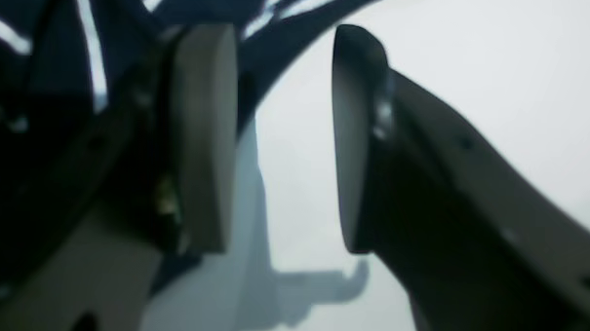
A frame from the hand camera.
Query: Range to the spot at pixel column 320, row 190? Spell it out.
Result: nineteen centimetres
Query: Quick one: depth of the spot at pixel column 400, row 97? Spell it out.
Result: nine centimetres
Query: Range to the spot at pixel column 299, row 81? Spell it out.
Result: seventeen centimetres
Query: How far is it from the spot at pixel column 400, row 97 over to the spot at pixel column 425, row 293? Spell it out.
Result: three centimetres
